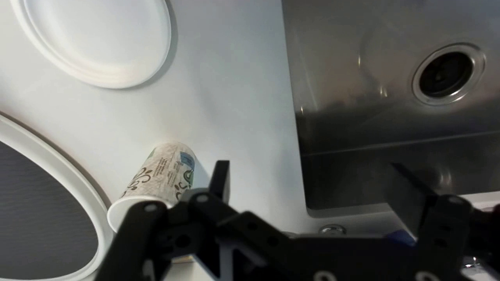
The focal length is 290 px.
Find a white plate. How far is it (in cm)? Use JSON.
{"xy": [98, 39], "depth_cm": 31.2}
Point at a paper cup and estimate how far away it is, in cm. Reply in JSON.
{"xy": [168, 172], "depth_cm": 33.9}
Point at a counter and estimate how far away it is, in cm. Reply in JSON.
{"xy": [242, 86], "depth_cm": 33.8}
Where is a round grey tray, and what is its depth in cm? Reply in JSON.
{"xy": [35, 218], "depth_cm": 47.2}
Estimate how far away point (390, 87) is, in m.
0.523
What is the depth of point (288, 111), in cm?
35.6
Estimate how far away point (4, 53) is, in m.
0.327
